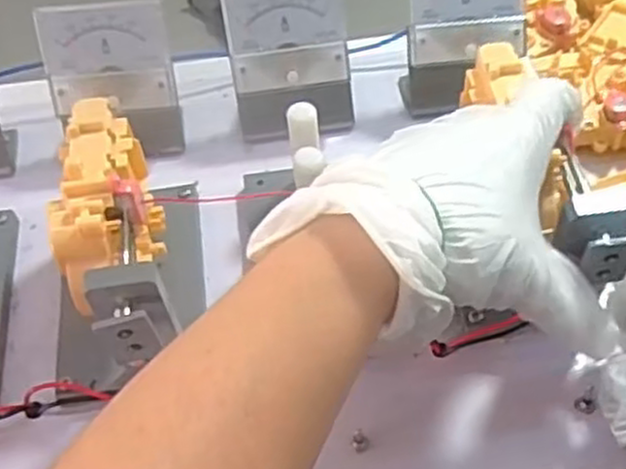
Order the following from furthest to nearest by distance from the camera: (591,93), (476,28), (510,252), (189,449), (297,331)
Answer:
1. (591,93)
2. (476,28)
3. (510,252)
4. (297,331)
5. (189,449)

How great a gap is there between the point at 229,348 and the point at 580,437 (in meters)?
0.18

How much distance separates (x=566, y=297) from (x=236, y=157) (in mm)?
223

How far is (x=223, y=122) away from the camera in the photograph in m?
0.46

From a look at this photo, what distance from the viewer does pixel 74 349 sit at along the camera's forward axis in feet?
1.16

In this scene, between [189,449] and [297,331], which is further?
[297,331]

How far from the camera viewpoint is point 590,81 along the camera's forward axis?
0.52 metres

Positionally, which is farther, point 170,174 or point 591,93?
point 591,93

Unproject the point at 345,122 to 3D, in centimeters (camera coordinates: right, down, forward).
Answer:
(1.9, -6.3, 44.7)

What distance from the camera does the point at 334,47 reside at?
0.42m

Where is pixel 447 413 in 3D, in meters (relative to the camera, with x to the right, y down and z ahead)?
(0.060, 0.080, 0.334)

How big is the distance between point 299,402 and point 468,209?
9.0 cm

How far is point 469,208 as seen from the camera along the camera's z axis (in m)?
0.26

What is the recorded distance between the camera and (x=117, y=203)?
32.2 cm

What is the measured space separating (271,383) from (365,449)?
13.2cm

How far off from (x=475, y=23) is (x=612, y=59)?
0.16 m

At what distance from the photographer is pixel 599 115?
0.51m

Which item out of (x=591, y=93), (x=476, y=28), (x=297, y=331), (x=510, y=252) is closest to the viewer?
(x=297, y=331)

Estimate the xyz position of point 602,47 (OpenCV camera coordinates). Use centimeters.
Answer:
(20.3, -12.9, 54.4)

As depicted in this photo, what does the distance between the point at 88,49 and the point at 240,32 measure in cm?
7.8

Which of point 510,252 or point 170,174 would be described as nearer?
point 510,252

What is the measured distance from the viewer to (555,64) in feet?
1.75

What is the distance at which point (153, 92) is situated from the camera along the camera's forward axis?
419mm
